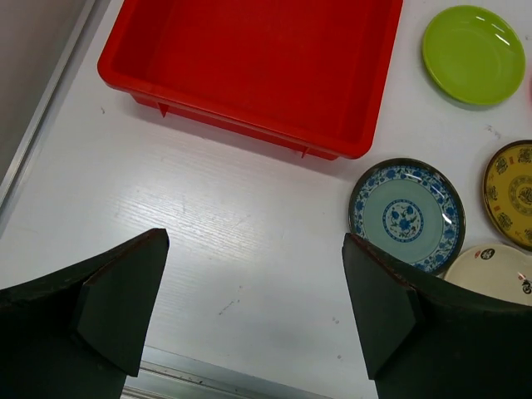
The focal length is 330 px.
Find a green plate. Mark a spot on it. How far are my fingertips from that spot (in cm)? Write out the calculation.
Where the fingertips would meet: at (252, 239), depth ≈ 14.9 cm
Green plate: at (474, 53), depth ≈ 45.7 cm
Ahead = object depth − fingertip depth = 45.7 − 14.9 = 30.8 cm
Right of the fingertips ≈ 30.1 cm
Down from the fingertips ≈ -22.7 cm
Straight-line distance = √(ahead² + right² + down²) = √(30.8² + 30.1² + (-22.7)²) = 48.7 cm
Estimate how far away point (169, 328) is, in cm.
35.8
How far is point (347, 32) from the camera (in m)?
0.443
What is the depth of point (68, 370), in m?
0.078
